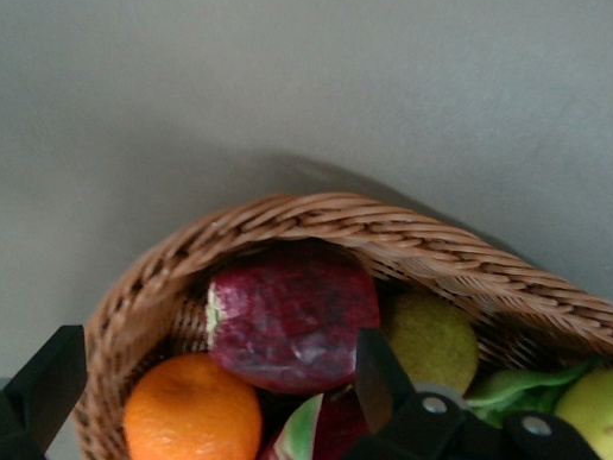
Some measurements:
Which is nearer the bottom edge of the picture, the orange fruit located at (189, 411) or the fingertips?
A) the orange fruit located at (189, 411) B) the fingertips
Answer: A)
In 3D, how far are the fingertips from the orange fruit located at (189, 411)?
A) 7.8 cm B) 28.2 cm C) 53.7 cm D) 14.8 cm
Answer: A)
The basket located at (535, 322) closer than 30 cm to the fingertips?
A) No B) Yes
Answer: B)
